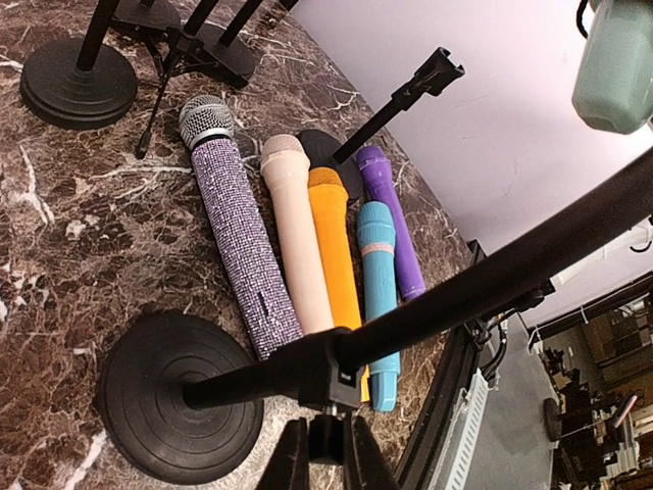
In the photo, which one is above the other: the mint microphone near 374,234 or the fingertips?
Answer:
The mint microphone near 374,234.
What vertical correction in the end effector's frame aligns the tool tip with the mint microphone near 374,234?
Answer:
Down: 5.6 cm.
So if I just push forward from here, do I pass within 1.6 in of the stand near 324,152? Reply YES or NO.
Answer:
YES.
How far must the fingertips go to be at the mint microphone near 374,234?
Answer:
30.5 cm.
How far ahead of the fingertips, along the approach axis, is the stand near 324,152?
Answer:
36.3 cm.
